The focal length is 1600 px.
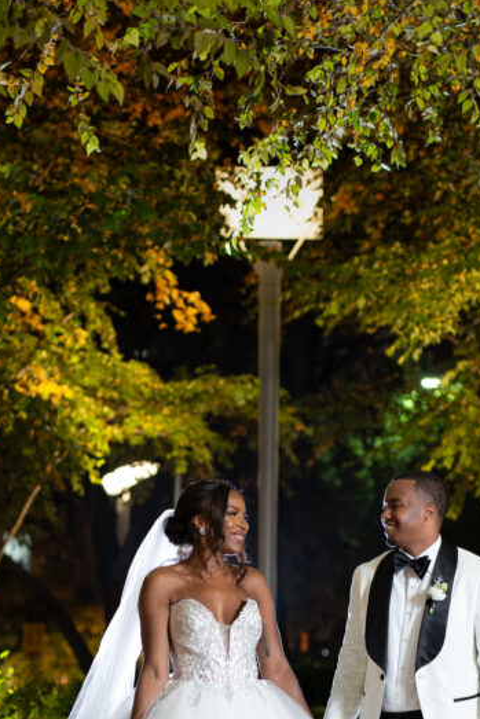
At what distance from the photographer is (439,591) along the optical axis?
6.68 m

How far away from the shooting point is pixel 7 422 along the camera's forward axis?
1731 centimetres

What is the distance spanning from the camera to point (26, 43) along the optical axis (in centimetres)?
649

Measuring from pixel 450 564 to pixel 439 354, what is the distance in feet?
88.5

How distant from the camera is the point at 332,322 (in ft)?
57.4

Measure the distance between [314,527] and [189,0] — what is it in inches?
1018

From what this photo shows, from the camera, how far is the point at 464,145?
13.8 m

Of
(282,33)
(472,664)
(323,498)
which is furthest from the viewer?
(323,498)

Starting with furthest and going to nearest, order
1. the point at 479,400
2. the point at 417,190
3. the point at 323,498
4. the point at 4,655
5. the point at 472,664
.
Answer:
the point at 323,498
the point at 479,400
the point at 417,190
the point at 4,655
the point at 472,664

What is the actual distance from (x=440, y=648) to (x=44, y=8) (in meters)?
3.12

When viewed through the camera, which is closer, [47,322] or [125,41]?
[125,41]

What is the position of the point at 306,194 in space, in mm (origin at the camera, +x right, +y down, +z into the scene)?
(460, -1144, 11192)

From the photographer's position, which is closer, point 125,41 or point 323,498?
point 125,41

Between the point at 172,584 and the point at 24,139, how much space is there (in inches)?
350

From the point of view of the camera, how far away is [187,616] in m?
6.86

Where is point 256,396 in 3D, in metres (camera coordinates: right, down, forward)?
(0.21, 0.47, 20.17)

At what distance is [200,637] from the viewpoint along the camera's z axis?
271 inches

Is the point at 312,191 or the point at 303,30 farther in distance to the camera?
the point at 312,191

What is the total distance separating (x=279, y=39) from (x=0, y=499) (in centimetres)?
1855

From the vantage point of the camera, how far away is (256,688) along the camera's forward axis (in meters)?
6.93

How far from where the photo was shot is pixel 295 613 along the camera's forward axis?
133 ft

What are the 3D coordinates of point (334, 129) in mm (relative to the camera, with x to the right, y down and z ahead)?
(498, -1200, 8447)

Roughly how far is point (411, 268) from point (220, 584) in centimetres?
890
